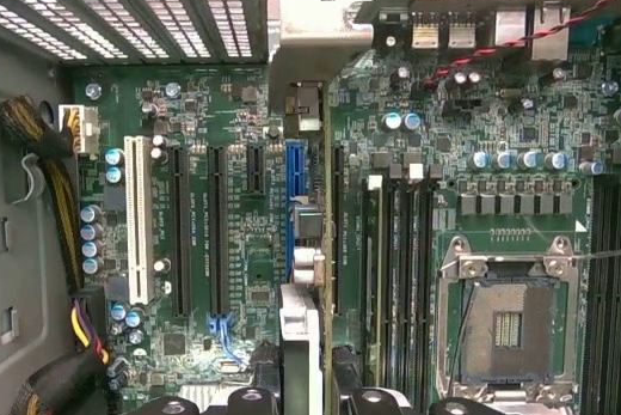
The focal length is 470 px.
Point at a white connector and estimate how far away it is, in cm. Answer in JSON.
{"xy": [136, 145], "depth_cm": 23.5}
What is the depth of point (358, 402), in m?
0.10
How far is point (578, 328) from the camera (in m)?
0.26
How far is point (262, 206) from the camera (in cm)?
25.0
